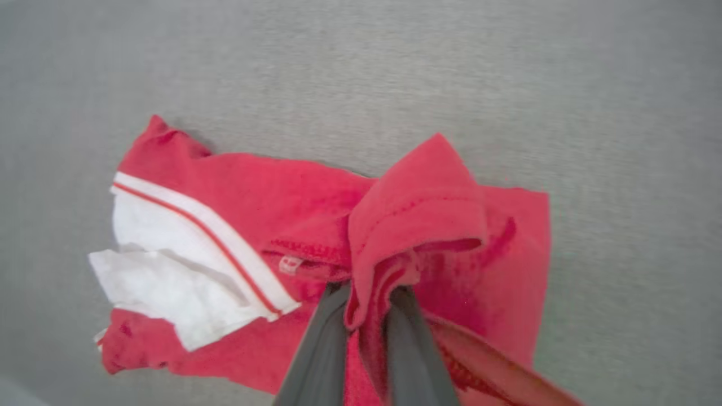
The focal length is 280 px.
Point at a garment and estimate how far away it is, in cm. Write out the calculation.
Pixel: (279, 226)
Edges: (120, 251), (545, 279)
Span in pixels = √((545 - 120)² + (279 - 251)²) = 426 px
Actual span ≈ 29.5 cm
Depth = focal length · actual span / span in pixels = 280 · 29.5 / 426 = 19.4 cm
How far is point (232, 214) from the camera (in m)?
0.193
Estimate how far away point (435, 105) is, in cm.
20.8
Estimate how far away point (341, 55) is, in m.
0.233
